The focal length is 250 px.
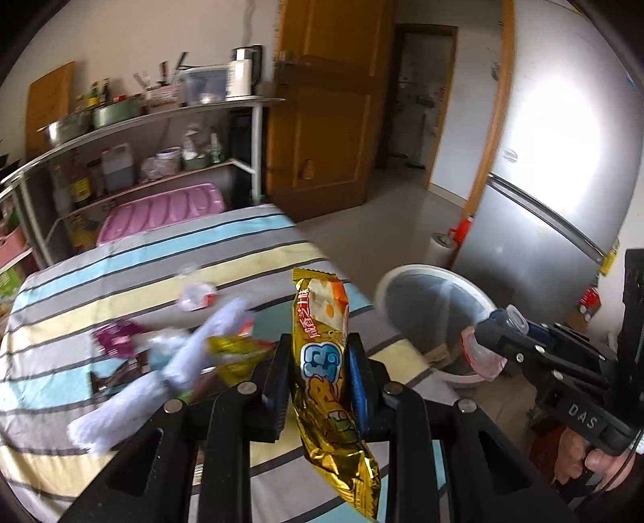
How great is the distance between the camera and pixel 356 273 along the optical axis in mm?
1158

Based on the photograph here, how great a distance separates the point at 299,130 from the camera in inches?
43.27

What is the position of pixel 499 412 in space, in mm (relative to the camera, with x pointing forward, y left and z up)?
(620, -663, -498)

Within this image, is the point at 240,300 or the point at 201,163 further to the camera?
the point at 201,163

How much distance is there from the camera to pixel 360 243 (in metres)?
1.356

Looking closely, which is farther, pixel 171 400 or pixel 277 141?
pixel 277 141

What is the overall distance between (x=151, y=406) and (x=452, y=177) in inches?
107.60

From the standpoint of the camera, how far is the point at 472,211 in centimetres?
110.5

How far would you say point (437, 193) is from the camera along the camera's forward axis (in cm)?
232.4

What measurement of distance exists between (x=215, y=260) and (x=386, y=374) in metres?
0.297

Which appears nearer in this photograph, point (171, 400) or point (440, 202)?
point (171, 400)

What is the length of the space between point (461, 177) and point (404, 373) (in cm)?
252.7

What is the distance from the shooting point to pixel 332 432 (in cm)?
8.2

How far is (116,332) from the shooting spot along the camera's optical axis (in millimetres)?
169

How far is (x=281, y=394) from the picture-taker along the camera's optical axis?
0.079 metres

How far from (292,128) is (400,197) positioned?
4.250ft

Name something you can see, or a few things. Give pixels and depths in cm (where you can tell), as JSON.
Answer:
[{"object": "striped table", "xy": [121, 266], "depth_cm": 29.3}, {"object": "small clear cup", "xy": [197, 294]}, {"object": "white cloth", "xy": [173, 362], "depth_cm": 16.9}, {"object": "silver fridge", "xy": [556, 181]}, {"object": "gold snack wrapper", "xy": [326, 362], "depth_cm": 9.8}]

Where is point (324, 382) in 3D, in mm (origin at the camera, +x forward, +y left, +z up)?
(93, -3, -42)
